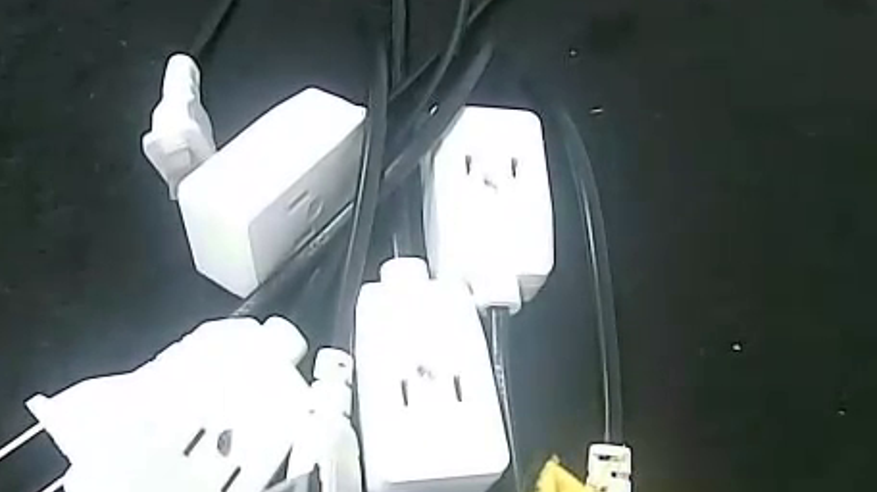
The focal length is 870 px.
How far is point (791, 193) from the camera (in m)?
0.27
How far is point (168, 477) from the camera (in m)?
0.17
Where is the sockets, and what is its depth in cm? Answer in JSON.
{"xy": [424, 377], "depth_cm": 19.5}
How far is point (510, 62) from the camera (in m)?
0.28
